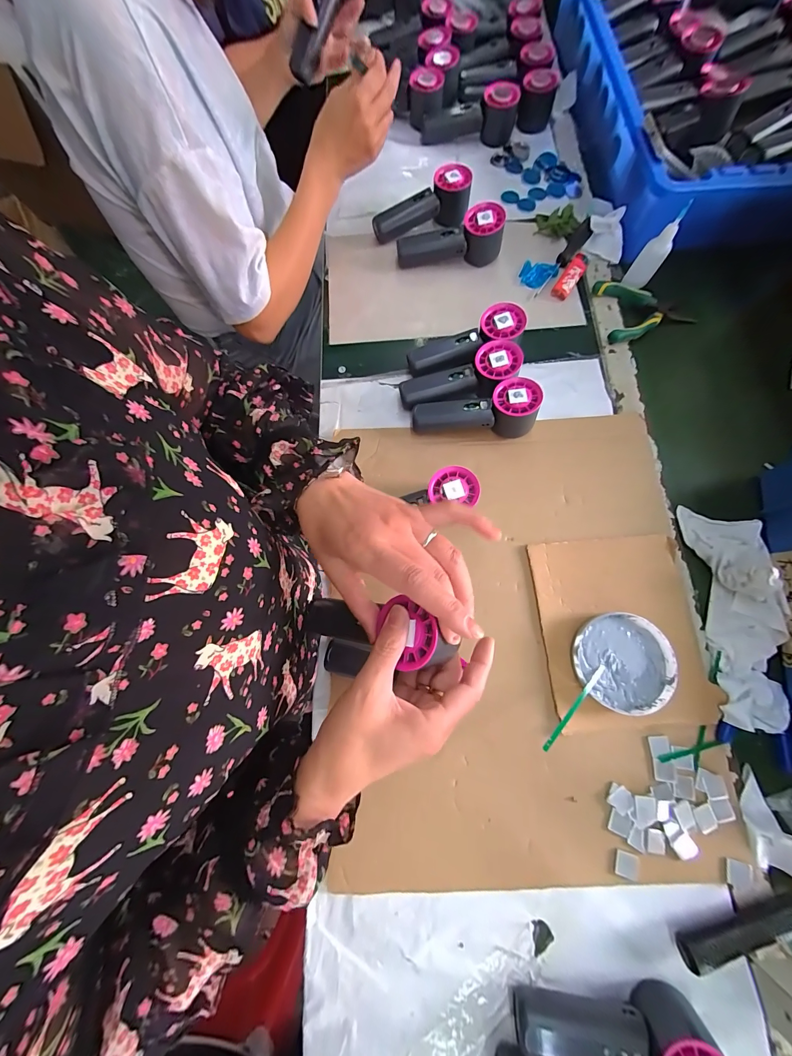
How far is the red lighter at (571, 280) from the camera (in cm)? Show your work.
Edge pixels: (583, 254), (554, 298)
Real size across the line of sight ≈ 8.0 cm
Apparent size = √((583 - 554)² + (298 - 254)²) = 53 px
Focal length ≈ 340 px
Depth = focal length × real size / apparent size = 340 × 8.0 / 53 = 51.3 cm
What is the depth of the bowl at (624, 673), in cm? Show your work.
Edge pixels: (571, 663), (677, 663)
Real size across the line of sight ≈ 11.5 cm
Apparent size = 677 - 571 = 106 px
Depth = focal length × real size / apparent size = 340 × 11.5 / 106 = 36.9 cm
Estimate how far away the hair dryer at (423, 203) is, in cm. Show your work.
Edge pixels: (378, 243), (472, 173)
Real size across the line of sight ≈ 18.2 cm
Apparent size = √((472 - 378)² + (243 - 173)²) = 117 px
Depth = focal length × real size / apparent size = 340 × 18.2 / 117 = 52.9 cm
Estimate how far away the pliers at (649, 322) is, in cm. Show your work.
Edge pixels: (593, 286), (695, 323)
Real size across the line of sight ≈ 15.7 cm
Apparent size = √((695 - 593)² + (323 - 286)²) = 109 px
Depth = focal length × real size / apparent size = 340 × 15.7 / 109 = 49.0 cm
